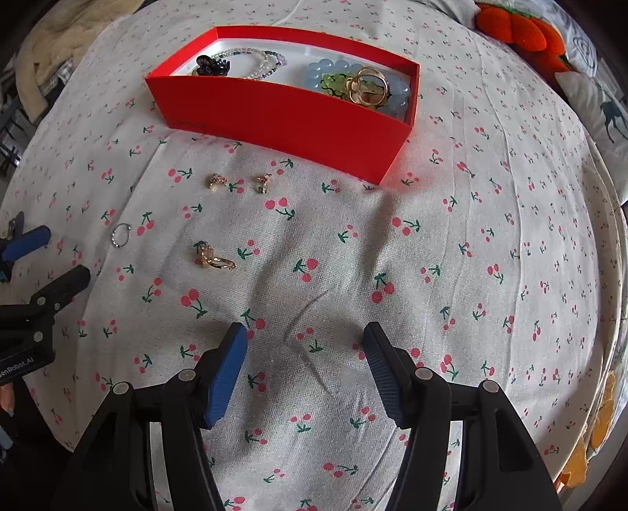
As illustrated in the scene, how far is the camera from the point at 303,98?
0.10 metres

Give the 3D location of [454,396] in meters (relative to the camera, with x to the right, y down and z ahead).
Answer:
(0.051, 0.045, 0.063)

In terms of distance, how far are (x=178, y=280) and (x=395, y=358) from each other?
120mm

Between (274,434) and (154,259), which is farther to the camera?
(154,259)

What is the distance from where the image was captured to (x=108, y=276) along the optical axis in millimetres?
120

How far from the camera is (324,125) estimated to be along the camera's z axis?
11.6cm

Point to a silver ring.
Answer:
(120,234)

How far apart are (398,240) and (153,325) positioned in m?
0.15

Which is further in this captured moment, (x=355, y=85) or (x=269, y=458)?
(x=355, y=85)

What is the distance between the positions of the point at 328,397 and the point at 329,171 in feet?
0.43

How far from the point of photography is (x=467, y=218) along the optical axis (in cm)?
14.2

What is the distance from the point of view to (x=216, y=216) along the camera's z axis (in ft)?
0.45

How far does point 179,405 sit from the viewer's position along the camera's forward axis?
0.187 ft

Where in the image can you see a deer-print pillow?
(605, 110)

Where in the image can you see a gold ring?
(212, 259)

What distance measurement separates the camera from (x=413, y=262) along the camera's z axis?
0.13 meters

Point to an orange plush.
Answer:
(522, 31)

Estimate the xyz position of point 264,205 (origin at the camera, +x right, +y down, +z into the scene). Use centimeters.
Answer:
(-2.6, -3.6, 14.1)

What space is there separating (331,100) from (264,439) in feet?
0.56

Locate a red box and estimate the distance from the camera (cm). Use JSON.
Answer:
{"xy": [283, 114], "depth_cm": 11.7}

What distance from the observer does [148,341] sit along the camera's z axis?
0.11 meters
